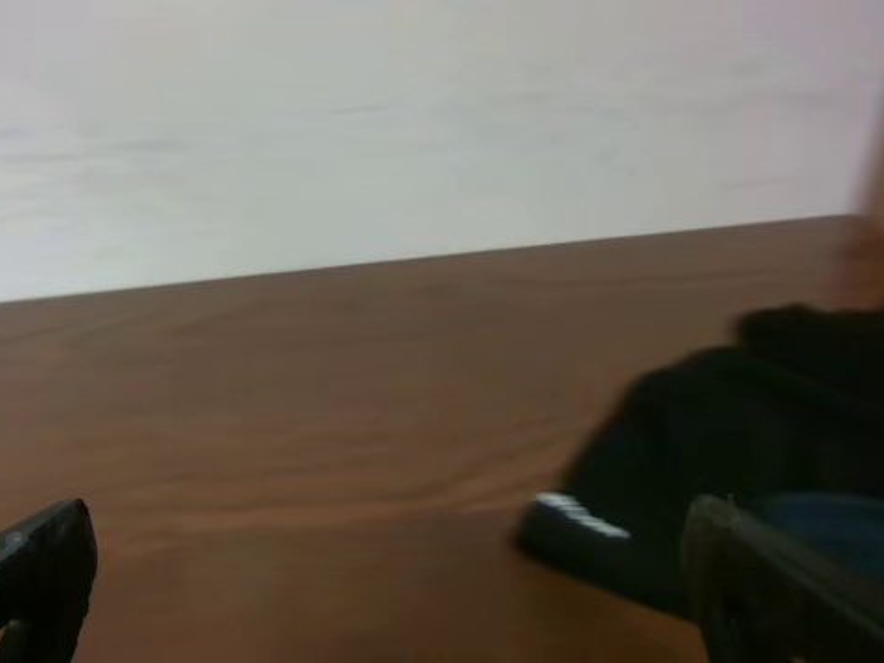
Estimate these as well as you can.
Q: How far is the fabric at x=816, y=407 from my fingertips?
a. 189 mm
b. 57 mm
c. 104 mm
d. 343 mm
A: d
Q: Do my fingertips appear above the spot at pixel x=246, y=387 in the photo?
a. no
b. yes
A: a
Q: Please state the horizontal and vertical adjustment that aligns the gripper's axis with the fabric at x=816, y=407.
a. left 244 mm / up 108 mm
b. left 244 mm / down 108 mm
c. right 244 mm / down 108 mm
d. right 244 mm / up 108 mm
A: c
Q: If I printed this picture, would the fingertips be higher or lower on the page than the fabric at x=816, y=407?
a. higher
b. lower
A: b
